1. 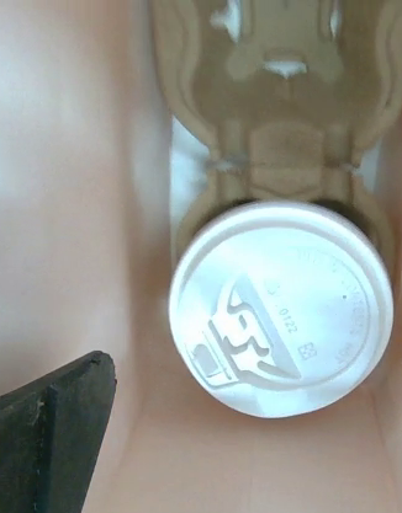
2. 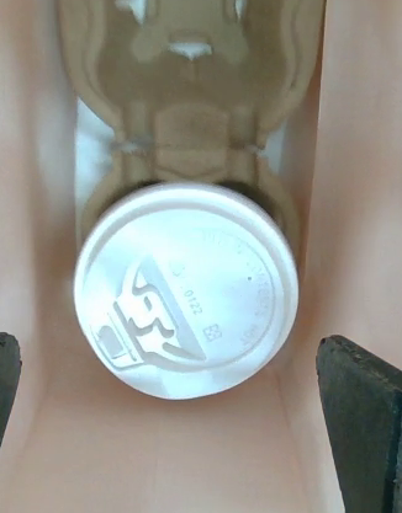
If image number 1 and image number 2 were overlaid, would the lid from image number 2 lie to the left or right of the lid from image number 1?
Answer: left
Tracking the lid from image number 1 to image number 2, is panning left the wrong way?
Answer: no
